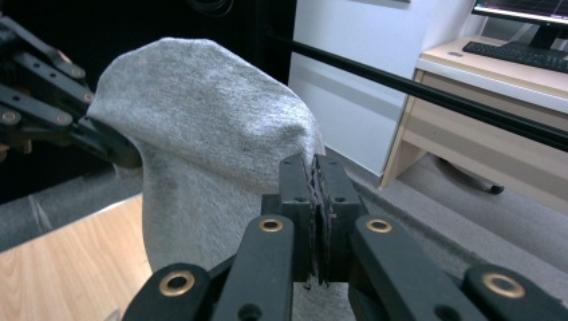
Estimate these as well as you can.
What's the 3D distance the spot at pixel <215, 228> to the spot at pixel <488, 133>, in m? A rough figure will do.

1.29 m

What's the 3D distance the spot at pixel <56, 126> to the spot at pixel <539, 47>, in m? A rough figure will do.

1.74 m

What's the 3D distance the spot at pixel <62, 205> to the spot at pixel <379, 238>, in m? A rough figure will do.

1.69 m

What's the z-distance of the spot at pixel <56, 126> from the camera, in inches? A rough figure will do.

7 in

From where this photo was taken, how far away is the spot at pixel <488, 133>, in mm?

1134 mm

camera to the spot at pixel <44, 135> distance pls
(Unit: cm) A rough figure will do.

17 cm

